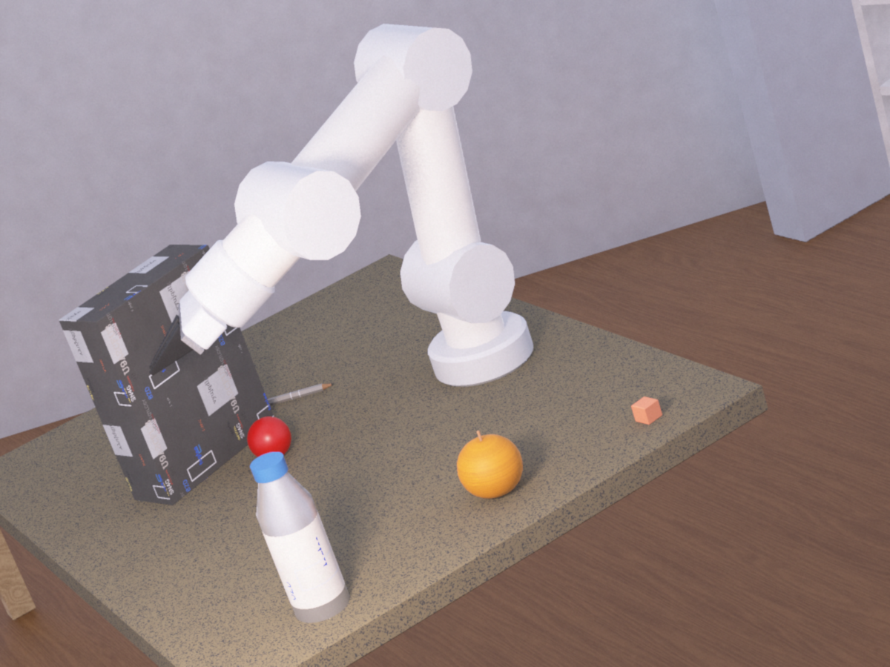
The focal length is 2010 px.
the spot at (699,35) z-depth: 4.37 meters
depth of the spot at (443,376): 2.11 meters
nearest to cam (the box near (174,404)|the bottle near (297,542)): The bottle
